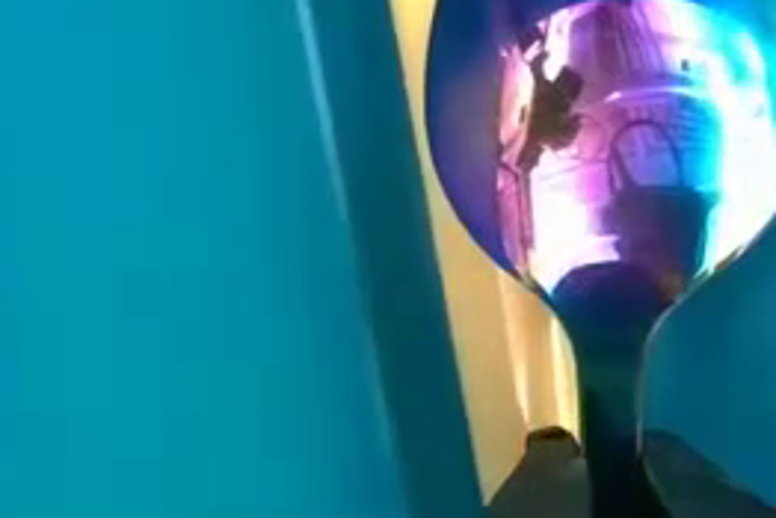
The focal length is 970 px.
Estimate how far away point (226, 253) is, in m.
0.137
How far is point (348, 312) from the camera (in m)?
0.132
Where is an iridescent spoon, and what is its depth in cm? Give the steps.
Pixel: (623, 63)
Endpoints: (427, 112), (748, 244)
Span in pixels = sqrt((748 - 427)^2 + (244 - 112)^2) = 347 px
Physical span ≈ 3.5 cm
Distance from the camera = focal length * physical span / span in pixels = 970 * 3.5 / 347 = 9.8 cm
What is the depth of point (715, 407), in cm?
12.0
